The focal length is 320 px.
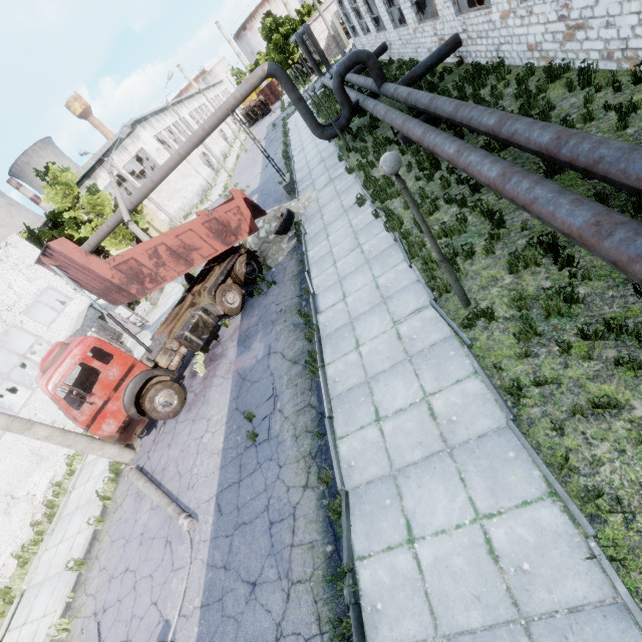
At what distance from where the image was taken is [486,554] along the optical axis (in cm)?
404

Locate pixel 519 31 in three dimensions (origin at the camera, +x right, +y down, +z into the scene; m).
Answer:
(6.37, -9.30, 10.32)

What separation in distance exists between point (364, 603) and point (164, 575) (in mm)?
5071

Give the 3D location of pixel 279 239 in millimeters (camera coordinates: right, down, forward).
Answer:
(-1893, -3717, 14594)

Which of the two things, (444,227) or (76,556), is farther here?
(76,556)

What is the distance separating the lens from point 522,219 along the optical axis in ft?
22.9

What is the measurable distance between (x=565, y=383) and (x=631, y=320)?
51.3 inches

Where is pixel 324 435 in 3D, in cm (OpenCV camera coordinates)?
(7, 239, 669)

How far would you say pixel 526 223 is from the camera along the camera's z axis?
22.4 feet

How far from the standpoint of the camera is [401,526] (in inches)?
189

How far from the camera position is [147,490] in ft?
28.9

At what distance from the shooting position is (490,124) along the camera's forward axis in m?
7.75

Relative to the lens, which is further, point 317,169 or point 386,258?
point 317,169

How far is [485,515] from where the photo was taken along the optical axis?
4285 mm

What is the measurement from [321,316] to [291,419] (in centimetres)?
313

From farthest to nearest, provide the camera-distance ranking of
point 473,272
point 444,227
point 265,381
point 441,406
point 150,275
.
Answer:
point 150,275 → point 265,381 → point 444,227 → point 473,272 → point 441,406

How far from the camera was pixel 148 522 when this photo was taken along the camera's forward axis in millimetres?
8484

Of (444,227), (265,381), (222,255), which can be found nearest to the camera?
(444,227)

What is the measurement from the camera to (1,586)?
36.0ft

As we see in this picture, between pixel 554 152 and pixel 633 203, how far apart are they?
1578 mm

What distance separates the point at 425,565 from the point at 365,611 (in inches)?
42.4

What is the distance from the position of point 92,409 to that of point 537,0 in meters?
17.1

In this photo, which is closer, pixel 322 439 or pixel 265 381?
pixel 322 439
